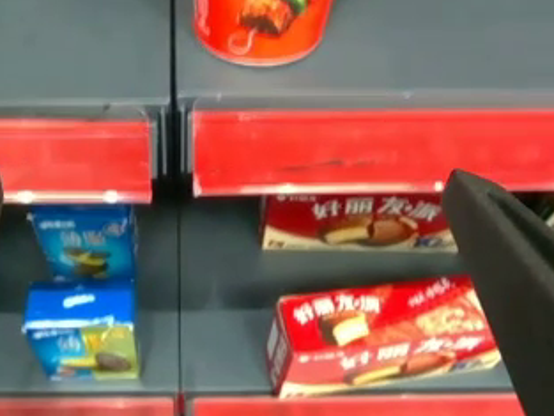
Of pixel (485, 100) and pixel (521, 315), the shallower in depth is pixel (521, 315).
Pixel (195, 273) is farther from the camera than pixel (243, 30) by 395 mm.
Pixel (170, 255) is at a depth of 681 mm.
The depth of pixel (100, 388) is 582 mm.
